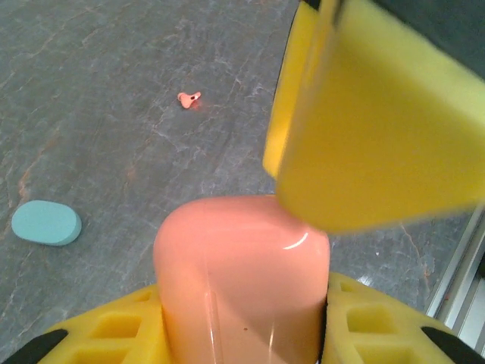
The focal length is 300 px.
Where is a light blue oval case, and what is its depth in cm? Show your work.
Pixel: (45, 223)
Edge pixels: (42, 243), (51, 202)
Size in the image = √((51 - 42)² + (243 - 202)²) = 42 px
Actual size ≈ 4.1 cm
Depth = focal length · actual size / size in the image = 300 · 4.1 / 42 = 29.3 cm
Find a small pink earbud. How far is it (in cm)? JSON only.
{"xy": [188, 99], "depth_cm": 38.8}
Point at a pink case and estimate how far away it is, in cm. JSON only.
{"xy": [242, 258], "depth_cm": 6.5}
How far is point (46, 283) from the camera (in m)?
0.291
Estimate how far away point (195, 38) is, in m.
0.439
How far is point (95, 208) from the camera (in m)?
0.325
